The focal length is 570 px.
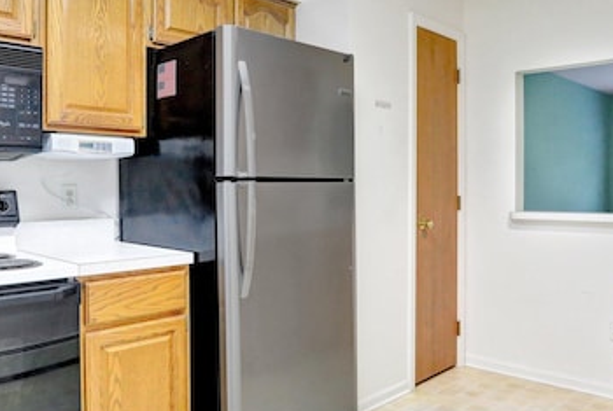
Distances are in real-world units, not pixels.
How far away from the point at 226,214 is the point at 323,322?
2.36 ft

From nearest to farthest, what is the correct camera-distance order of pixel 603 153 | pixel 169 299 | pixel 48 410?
pixel 48 410 → pixel 169 299 → pixel 603 153

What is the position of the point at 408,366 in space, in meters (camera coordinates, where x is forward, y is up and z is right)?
(3.37, -0.90, 0.57)

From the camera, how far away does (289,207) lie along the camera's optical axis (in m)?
2.37

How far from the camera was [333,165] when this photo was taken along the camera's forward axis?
102 inches

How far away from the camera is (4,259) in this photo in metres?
2.03

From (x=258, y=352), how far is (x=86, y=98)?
1221 millimetres

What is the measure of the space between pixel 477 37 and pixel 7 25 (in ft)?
9.30

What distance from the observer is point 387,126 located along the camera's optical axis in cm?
316

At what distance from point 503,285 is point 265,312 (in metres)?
1.98

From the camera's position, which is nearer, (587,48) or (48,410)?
(48,410)

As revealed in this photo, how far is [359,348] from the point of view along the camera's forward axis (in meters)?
3.03

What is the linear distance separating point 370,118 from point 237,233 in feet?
3.94

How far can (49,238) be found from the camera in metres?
2.37

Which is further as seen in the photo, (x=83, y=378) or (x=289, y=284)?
(x=289, y=284)

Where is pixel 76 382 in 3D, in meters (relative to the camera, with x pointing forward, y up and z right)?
(1.95, -0.60, -0.78)

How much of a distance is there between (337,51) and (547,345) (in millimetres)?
2170

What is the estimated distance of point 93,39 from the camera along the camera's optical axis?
7.40 feet

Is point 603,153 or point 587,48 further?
point 603,153

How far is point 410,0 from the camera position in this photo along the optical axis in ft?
10.8

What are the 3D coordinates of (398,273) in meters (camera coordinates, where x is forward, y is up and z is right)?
(3.27, -0.37, 0.51)

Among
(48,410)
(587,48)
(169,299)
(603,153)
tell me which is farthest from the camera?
(603,153)

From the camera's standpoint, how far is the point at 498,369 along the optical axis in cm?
374
